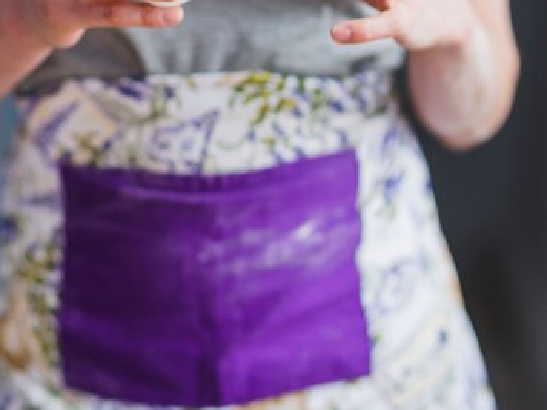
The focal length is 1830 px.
Q: Ignore everything else; how wide is the purple apron pocket? Give it in centimetres.
A: 23 cm
Q: How far is the purple apron pocket from where the picture was taken? Give it in centimetres.
A: 141 cm
